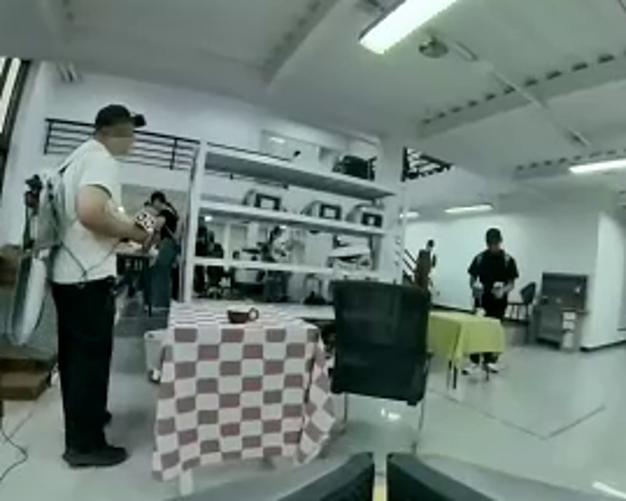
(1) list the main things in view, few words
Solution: people, tables, chair, shelving, ceiling lights
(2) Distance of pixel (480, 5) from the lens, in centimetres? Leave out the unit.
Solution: 211
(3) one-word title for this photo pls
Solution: Workshop
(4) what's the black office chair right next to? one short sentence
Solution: The chair is next to the table with the checkered cloth.
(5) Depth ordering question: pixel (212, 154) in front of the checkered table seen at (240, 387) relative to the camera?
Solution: No.
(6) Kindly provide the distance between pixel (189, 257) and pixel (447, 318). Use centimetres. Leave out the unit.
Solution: 239
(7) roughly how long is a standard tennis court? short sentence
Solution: A standard tennis court is about 23.8 metres long.
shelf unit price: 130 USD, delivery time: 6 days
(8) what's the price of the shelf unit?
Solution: 130 USD
